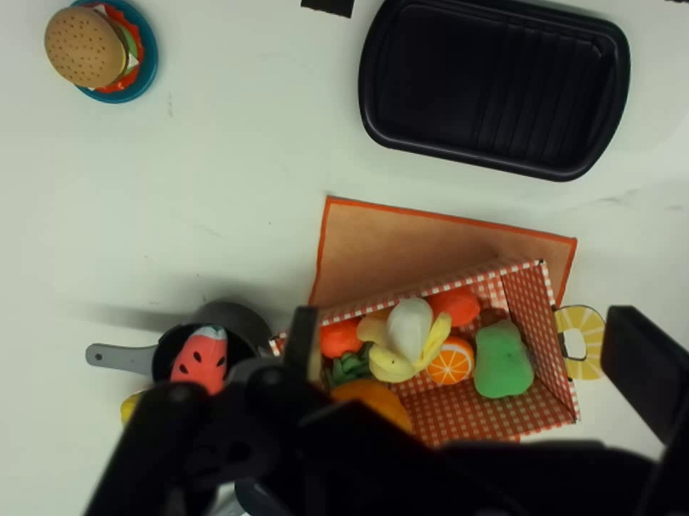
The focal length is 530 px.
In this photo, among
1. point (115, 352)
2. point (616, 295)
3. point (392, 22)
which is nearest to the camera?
point (392, 22)

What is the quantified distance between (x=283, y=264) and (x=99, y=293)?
0.703 feet

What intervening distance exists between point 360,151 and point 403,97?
0.07m

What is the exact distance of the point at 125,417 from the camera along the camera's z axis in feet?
1.93

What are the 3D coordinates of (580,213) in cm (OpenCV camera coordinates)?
(25.5, -4.9, 56.6)

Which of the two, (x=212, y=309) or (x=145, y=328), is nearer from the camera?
(x=212, y=309)

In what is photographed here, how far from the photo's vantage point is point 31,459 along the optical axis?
2.212 feet

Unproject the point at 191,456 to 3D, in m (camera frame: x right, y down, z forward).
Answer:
(-0.027, 0.036, 0.095)

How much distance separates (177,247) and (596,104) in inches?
18.24

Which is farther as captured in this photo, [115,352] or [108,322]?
[108,322]

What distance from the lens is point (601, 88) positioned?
0.52 m

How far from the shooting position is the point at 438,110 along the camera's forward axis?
529mm

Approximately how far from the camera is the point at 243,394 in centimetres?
11.4

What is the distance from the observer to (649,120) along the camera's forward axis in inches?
21.15

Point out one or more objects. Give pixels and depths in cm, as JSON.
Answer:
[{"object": "basket", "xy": [532, 312], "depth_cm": 52.9}, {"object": "watermelon", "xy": [201, 358], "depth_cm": 50.8}]

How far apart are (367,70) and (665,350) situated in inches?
17.20

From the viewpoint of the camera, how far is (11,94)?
543mm

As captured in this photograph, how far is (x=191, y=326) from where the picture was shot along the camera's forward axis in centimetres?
52.6
